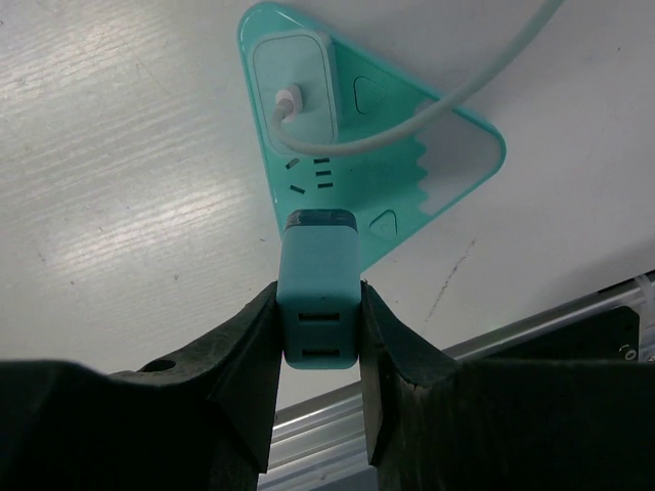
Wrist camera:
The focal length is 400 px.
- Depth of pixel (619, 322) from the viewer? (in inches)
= 12.3
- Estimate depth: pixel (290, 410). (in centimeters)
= 9.0
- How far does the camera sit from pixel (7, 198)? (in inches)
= 8.4
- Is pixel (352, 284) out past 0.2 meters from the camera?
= no
